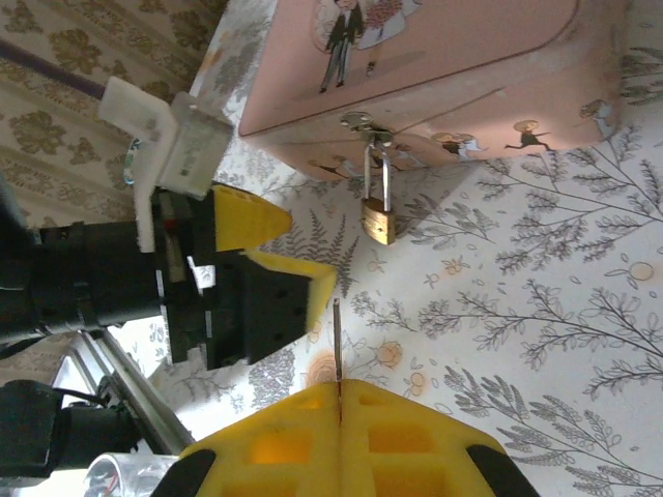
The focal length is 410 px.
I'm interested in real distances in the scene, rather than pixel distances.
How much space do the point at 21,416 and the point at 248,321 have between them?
0.33 metres

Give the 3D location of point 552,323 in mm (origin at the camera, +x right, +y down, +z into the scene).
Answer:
(113, 39, 208)

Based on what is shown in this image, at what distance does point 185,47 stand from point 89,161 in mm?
270

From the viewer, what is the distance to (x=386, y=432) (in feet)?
0.23

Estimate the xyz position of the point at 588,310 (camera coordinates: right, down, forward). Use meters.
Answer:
(0.126, 0.031, 0.199)

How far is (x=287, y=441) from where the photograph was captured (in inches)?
2.83

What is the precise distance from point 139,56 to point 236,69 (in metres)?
0.24

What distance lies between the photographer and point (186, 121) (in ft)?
0.59

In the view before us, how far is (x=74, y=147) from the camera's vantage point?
2.134 ft

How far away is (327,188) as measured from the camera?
35.9cm

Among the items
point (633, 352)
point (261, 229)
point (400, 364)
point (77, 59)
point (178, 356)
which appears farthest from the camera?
point (77, 59)

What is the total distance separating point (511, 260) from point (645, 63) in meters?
0.13

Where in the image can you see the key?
(337,337)

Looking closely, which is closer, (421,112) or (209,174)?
(209,174)

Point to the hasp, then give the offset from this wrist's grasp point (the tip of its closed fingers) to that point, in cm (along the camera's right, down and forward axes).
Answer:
(363, 122), offset (1.6, -11.2, 15.2)

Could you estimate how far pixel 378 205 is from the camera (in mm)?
282

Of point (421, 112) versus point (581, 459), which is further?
point (421, 112)

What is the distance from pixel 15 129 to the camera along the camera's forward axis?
0.60 metres

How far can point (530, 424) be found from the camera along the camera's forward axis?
20.0 cm
